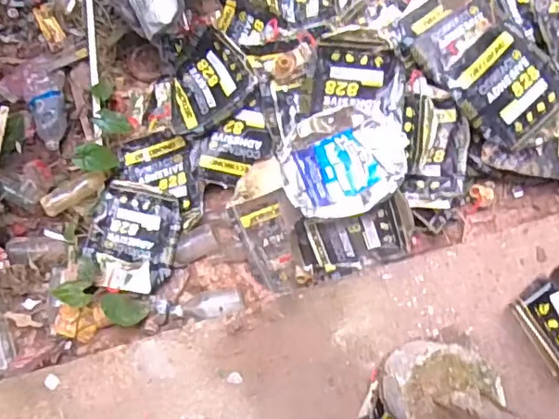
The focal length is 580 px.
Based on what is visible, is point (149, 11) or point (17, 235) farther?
point (17, 235)

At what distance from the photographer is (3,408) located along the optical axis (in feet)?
3.913

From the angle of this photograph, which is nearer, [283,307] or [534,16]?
[283,307]

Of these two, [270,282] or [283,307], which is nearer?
[283,307]

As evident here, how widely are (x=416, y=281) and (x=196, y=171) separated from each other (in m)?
0.570

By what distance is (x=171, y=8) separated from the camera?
1166 mm

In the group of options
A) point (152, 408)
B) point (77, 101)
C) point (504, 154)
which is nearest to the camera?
point (152, 408)

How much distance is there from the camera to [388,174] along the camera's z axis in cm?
124.5

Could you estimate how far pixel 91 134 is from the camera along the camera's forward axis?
1474 millimetres

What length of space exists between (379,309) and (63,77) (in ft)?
3.226

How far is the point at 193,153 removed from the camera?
1386 millimetres

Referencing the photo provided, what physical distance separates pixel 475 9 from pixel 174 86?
0.717 m

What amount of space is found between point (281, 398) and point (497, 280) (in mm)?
514

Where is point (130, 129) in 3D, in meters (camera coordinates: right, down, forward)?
(-0.372, -0.200, 1.422)

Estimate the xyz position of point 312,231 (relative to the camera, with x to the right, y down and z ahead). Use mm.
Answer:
(74, 49, 1296)

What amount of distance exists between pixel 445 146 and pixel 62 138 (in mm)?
939

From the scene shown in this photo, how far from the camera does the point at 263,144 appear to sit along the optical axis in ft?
4.387

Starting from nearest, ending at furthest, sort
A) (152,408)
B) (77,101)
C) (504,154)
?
(152,408)
(504,154)
(77,101)

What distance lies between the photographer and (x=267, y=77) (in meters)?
1.300

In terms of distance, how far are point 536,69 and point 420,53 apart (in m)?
0.246

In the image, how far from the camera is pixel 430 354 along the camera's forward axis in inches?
37.81

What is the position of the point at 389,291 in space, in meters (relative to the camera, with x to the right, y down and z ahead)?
(0.233, 0.173, 1.229)

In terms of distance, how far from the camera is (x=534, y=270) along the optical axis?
1.234m
